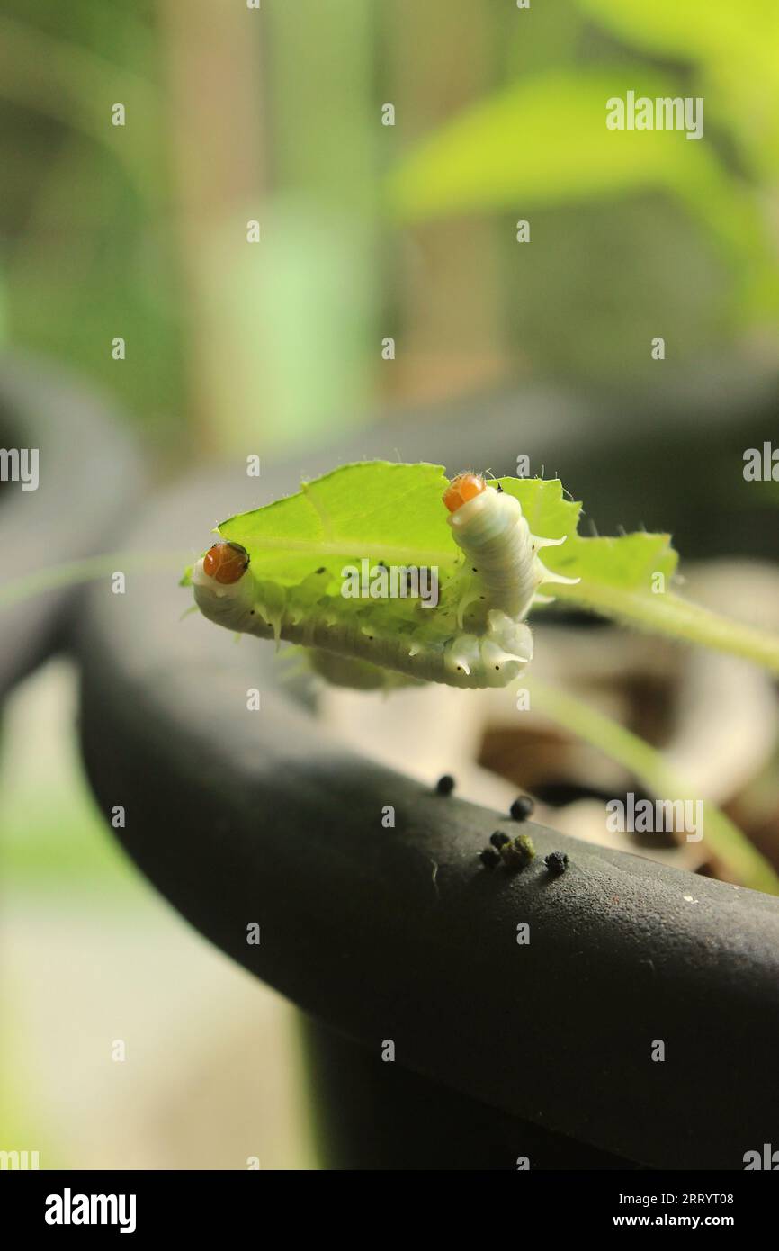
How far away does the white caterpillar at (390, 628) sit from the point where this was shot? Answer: ~6.4 in
